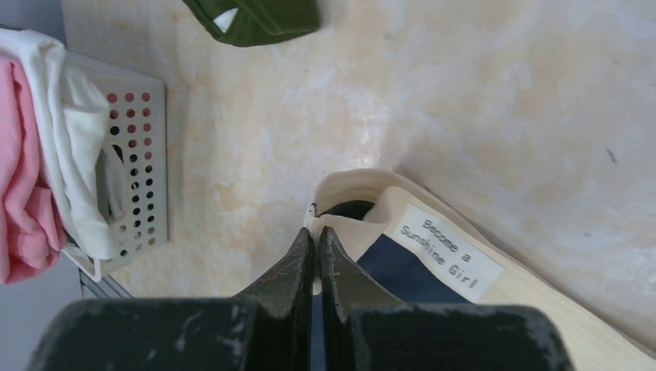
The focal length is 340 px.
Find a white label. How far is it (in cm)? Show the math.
Location: (454, 260)
Edge pixels: (401, 219), (488, 287)
Span in pixels = sqrt((488 - 401)**2 + (287 - 219)**2) = 110 px
Real span ~ 6.3 cm
Depth = focal length * real span / span in pixels = 340 * 6.3 / 110 = 19.5 cm
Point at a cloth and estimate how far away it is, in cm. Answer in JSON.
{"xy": [242, 22], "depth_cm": 22.8}
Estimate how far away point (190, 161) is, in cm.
33.9
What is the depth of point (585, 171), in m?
0.160
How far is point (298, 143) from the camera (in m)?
0.254
